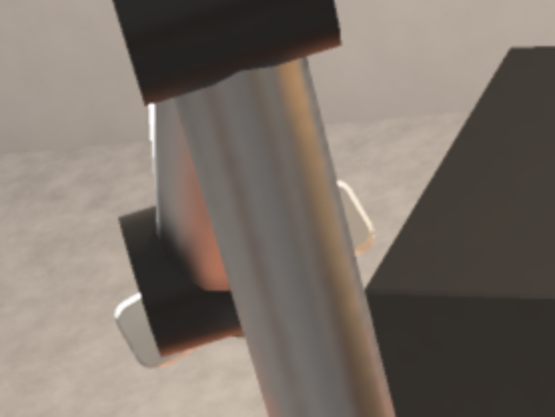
how far is the point at [361, 373] from the point at [191, 159] in real life
Measure in centimetres. Tell me briefly. -> 10.6cm or so.
I need the actual distance from the point at [331, 363] to the point at [343, 253], not the on-screen one. Measure in centimetres. Tell me briefly. -> Somewhere around 4.5cm.
What's the camera depth reading for the point at [297, 337] (centimetres)? Answer in a sentence. -> The point at [297, 337] sits about 72.4cm away.
From the point at [209, 141], how far is the point at [257, 141] (centimetres)? Tell me briefly. -> About 1.7cm apart.
Find the depth of the point at [209, 141]. Measure in centimetres. Answer in a sentence. -> The depth is 67.6cm.
